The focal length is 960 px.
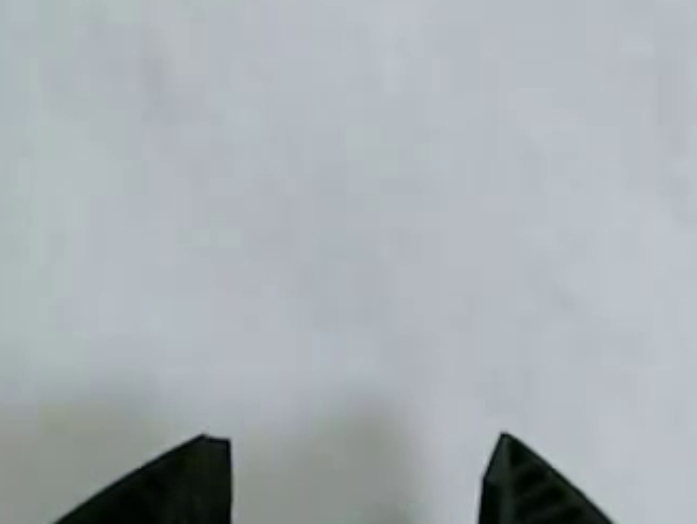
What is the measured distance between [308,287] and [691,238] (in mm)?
56

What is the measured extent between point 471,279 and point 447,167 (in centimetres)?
1.8

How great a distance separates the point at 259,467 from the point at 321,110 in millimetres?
56

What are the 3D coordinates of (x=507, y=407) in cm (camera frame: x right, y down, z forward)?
(2.3, 2.1, 14.1)

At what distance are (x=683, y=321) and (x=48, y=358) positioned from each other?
95 mm

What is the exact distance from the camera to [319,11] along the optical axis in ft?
0.52

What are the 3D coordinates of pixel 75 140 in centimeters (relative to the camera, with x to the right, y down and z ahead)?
(-4.4, -2.0, 15.5)

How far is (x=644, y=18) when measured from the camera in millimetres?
154

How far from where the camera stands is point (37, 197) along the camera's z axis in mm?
153

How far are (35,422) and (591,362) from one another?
84mm

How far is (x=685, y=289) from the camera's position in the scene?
0.14 metres

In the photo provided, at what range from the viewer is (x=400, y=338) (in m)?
0.14

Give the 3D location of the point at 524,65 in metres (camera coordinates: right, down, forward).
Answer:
(0.027, -0.030, 0.153)

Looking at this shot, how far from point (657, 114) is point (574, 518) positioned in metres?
0.07

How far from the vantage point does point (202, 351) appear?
5.73 inches

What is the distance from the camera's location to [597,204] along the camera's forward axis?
14.7cm

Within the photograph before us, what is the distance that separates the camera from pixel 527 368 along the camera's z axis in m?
0.14

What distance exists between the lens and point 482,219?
148 mm
